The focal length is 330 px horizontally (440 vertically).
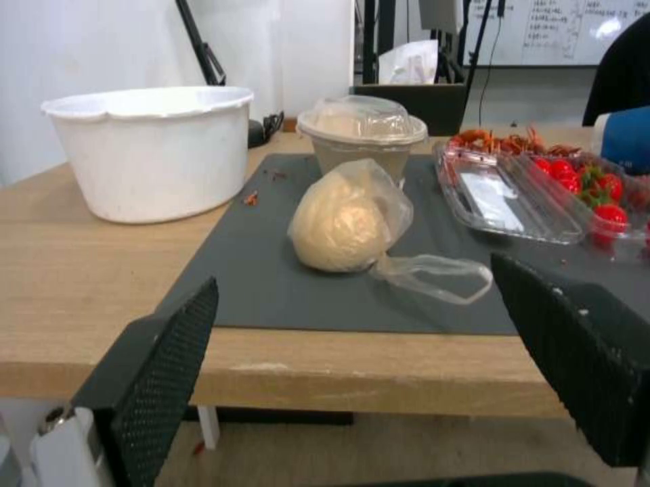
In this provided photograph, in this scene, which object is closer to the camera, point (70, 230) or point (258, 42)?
point (70, 230)

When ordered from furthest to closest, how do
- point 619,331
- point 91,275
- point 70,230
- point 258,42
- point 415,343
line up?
point 258,42, point 70,230, point 91,275, point 415,343, point 619,331

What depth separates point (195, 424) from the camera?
1098 millimetres

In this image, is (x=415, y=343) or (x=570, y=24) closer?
(x=415, y=343)

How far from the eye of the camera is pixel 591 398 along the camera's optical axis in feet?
0.241

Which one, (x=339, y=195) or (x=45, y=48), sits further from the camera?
(x=45, y=48)

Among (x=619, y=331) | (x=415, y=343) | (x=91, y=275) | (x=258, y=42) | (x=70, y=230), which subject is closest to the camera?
(x=619, y=331)

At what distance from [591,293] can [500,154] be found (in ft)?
1.283

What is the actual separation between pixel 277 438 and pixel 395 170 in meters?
0.901

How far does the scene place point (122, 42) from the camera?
2.457 feet

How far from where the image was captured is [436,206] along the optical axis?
367 mm

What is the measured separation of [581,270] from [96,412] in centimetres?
32.1

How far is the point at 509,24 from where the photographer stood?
2.302 meters

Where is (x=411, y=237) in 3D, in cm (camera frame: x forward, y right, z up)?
(31.5, 8.3, 0.6)

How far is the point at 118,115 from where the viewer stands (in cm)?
29.9

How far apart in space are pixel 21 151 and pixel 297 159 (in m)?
0.795

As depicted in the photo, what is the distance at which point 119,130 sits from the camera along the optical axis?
1.008 feet

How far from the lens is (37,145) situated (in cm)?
83.4

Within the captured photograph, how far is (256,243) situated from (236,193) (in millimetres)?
125

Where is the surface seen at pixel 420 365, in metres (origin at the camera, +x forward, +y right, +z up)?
(0.193, 0.057, -0.053)

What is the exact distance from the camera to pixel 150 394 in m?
0.076

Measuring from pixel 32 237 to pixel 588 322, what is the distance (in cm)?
45.7

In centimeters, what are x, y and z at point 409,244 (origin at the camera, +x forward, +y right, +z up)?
(30.3, 7.8, 0.1)
